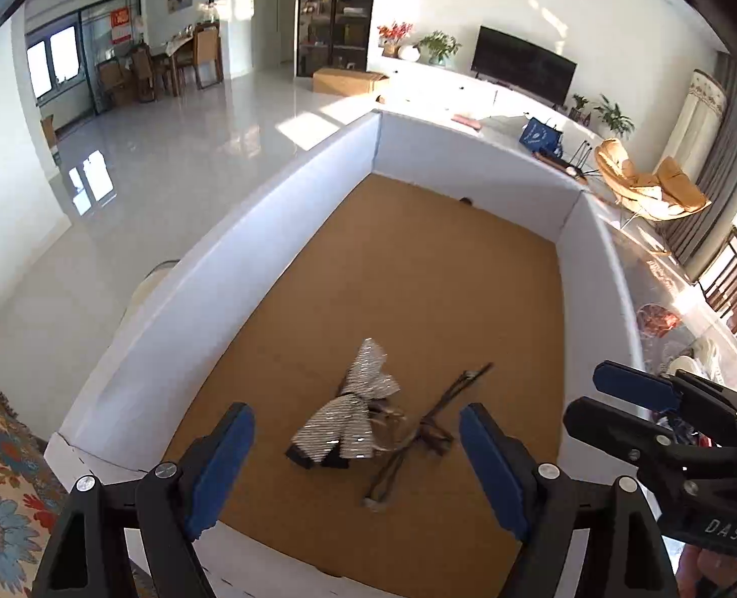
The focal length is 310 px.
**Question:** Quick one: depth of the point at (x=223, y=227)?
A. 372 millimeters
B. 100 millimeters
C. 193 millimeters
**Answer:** C

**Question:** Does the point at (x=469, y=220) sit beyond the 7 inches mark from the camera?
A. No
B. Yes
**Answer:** B

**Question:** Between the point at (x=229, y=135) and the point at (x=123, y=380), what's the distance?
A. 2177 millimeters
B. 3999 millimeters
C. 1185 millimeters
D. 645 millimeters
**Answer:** A

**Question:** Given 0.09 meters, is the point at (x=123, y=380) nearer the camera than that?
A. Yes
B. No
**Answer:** B

